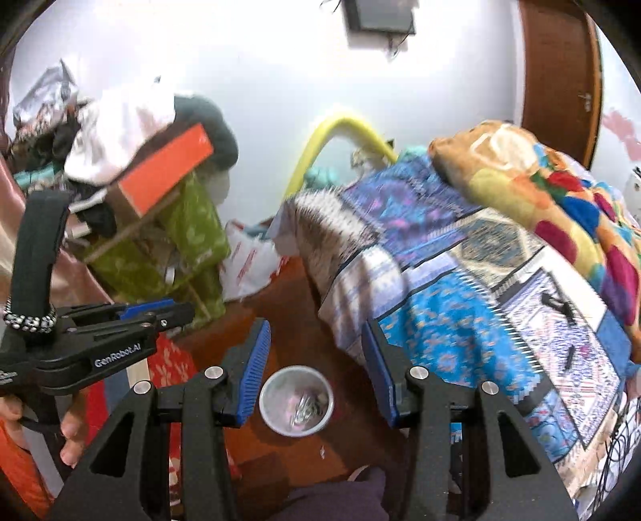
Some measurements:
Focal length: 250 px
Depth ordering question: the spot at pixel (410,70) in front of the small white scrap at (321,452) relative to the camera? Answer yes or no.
no
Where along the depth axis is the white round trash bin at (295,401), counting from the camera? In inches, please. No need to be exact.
The depth is 27 in.
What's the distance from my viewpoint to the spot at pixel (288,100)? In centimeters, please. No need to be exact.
Approximately 93 cm.
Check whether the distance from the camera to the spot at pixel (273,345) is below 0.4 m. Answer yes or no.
no
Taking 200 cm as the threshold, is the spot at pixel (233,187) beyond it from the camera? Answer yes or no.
no
